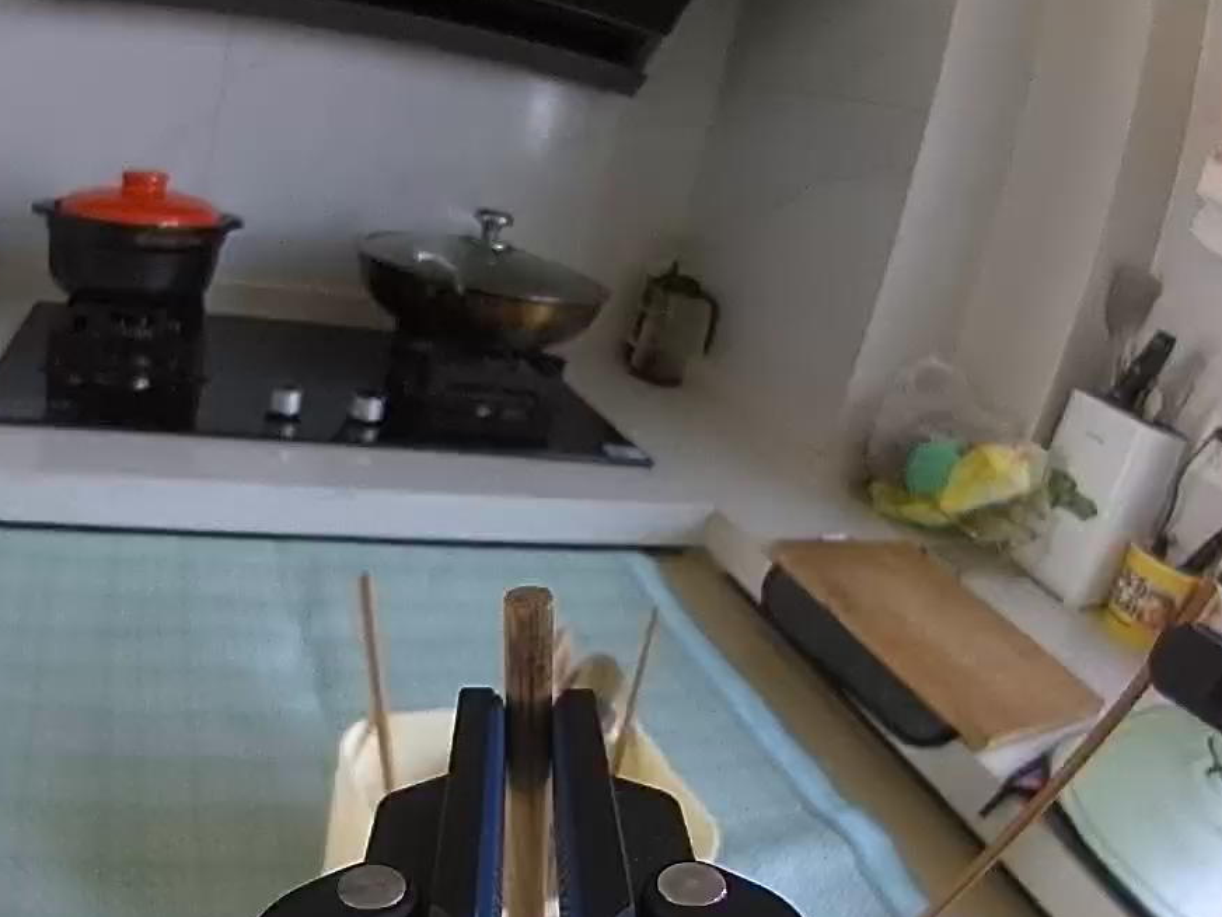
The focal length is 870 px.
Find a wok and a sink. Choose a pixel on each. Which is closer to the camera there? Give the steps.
Wok: at (485, 290), depth ≈ 91.2 cm
Sink: at (1214, 830), depth ≈ 50.4 cm
Comparison: 50.4 < 91.2
Answer: sink
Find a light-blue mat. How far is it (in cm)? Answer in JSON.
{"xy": [37, 690], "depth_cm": 51.1}
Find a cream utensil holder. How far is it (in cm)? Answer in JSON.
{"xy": [359, 774], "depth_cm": 37.0}
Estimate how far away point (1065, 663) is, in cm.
76.3
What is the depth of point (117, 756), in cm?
48.4
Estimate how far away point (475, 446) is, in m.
0.93
